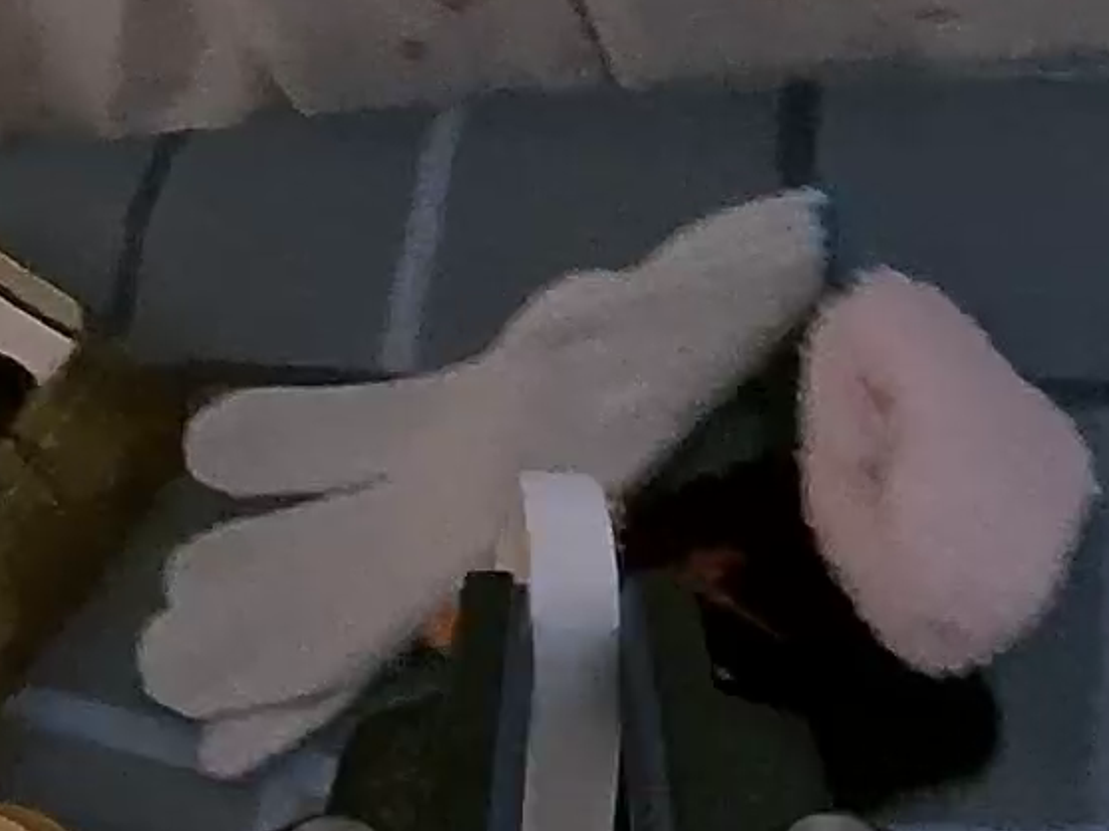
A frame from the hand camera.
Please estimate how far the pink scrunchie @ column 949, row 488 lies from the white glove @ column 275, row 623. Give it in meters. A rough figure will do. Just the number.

0.15

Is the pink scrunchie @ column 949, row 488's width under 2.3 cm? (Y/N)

N

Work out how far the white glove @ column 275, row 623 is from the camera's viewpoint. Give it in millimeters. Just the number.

265

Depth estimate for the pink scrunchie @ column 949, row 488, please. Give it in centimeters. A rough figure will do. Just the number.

21

